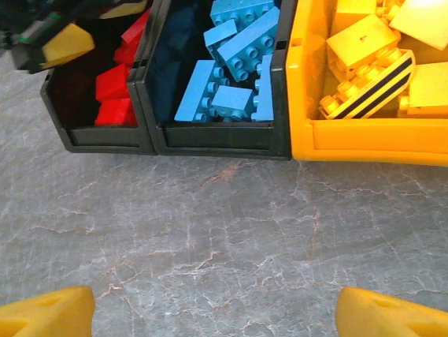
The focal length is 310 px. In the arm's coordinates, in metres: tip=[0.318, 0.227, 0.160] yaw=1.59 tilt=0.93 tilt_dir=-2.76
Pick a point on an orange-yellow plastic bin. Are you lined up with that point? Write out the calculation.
Orange-yellow plastic bin: at (377, 144)
Going straight down, the gripper lands at: (304, 309)
Gap right in the picture ≈ 0.063 m
Gap up in the picture ≈ 0.095 m
Picture right, in the arm's axes = (cos(yaw), sin(yaw)) = (cos(1.59), sin(1.59)) = (-0.019, 1.000)
Picture up, in the arm's axes = (-sin(yaw), cos(yaw)) = (-1.000, -0.019)
Move = gap right × picture right + gap up × picture up = 0.063 × (-0.019, 1.000) + 0.095 × (-1.000, -0.019) = (-0.096, 0.061) m
New position = tip + move = (0.318, 0.227) + (-0.096, 0.061) = (0.222, 0.288) m
Length of the move = √((-0.096)² + 0.061²) = 0.114 m
Lined up (within 0.02 m)? 0.114 ≥ 0.02, so no
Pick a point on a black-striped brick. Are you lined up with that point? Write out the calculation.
Black-striped brick: at (372, 78)
Going straight down, the gripper lands at: (304, 309)
Gap right in the picture ≈ 0.069 m
Gap up in the picture ≈ 0.141 m
Picture right, in the arm's axes = (cos(yaw), sin(yaw)) = (cos(1.59), sin(1.59)) = (-0.019, 1.000)
Picture up, in the arm's axes = (-sin(yaw), cos(yaw)) = (-1.000, -0.019)
Move = gap right × picture right + gap up × picture up = 0.069 × (-0.019, 1.000) + 0.141 × (-1.000, -0.019) = (-0.142, 0.066) m
New position = tip + move = (0.318, 0.227) + (-0.142, 0.066) = (0.176, 0.293) m
Length of the move = √((-0.142)² + 0.066²) = 0.157 m
Lined up (within 0.02 m)? 0.157 ≥ 0.02, so no
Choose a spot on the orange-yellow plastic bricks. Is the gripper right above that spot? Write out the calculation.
Orange-yellow plastic bricks: at (361, 43)
Going straight down, the gripper lands at: (304, 309)
Gap right in the picture ≈ 0.068 m
Gap up in the picture ≈ 0.178 m
Picture right, in the arm's axes = (cos(yaw), sin(yaw)) = (cos(1.59), sin(1.59)) = (-0.019, 1.000)
Picture up, in the arm's axes = (-sin(yaw), cos(yaw)) = (-1.000, -0.019)
Move = gap right × picture right + gap up × picture up = 0.068 × (-0.019, 1.000) + 0.178 × (-1.000, -0.019) = (-0.179, 0.065) m
New position = tip + move = (0.318, 0.227) + (-0.179, 0.065) = (0.139, 0.292) m
Length of the move = √((-0.179)² + 0.065²) = 0.190 m
Lined up (within 0.02 m)? 0.190 ≥ 0.02, so no
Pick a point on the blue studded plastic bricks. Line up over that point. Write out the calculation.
Blue studded plastic bricks: at (235, 51)
Going straight down, the gripper lands at: (304, 309)
Gap right in the picture ≈ -0.028 m
Gap up in the picture ≈ 0.210 m
Picture right, in the arm's axes = (cos(yaw), sin(yaw)) = (cos(1.59), sin(1.59)) = (-0.019, 1.000)
Picture up, in the arm's axes = (-sin(yaw), cos(yaw)) = (-1.000, -0.019)
Move = gap right × picture right + gap up × picture up = -0.028 × (-0.019, 1.000) + 0.210 × (-1.000, -0.019) = (-0.209, -0.032) m
New position = tip + move = (0.318, 0.227) + (-0.209, -0.032) = (0.109, 0.195) m
Length of the move = √((-0.209)² + (-0.032)²) = 0.211 m
Lined up before moving (within 0.02 m)? 0.211 ≥ 0.02, so no
